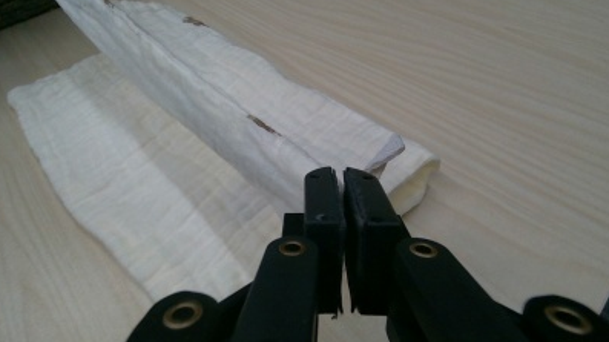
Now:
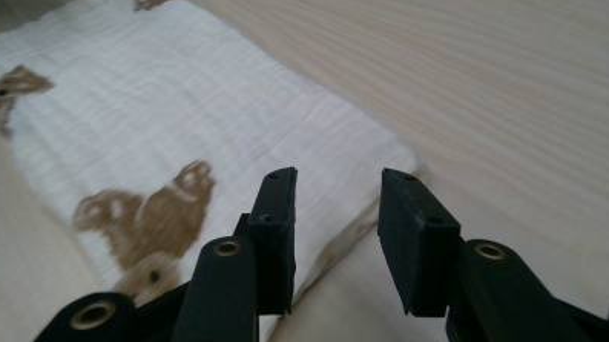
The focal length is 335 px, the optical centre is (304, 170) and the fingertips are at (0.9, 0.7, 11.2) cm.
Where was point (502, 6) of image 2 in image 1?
[486, 42]
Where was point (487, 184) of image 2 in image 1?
[474, 202]
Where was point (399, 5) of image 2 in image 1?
[395, 40]
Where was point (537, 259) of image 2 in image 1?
[518, 270]
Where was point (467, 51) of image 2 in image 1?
[455, 83]
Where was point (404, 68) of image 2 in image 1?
[400, 96]
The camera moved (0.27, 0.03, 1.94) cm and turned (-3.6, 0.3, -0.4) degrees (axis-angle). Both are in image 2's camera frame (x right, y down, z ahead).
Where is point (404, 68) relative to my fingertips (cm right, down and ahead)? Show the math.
In image 1: (400, 96)
Lens distortion: small
With the camera's turn undone = (400, 96) rotated by (3.6, -0.3, 0.4) degrees = (400, 74)
Parallax in y = 74 - 68 = 6 px, too small to triangulate
Depth ≈ 20.7 cm
Right of the camera = (x - centre x) · depth / focal length = (404 - 304) · 20.7 / 335 = 6.2 cm
Down from the camera = (y - centre y) · depth / focal length = (68 - 170) · 20.7 / 335 = -6.3 cm
Offset = (right, down, depth) - fingertips = (6.2, -6.3, 20.7) - (0.9, 0.7, 11.2) = (5.3, -7.0, 9.5) cm
Between the fingers? no
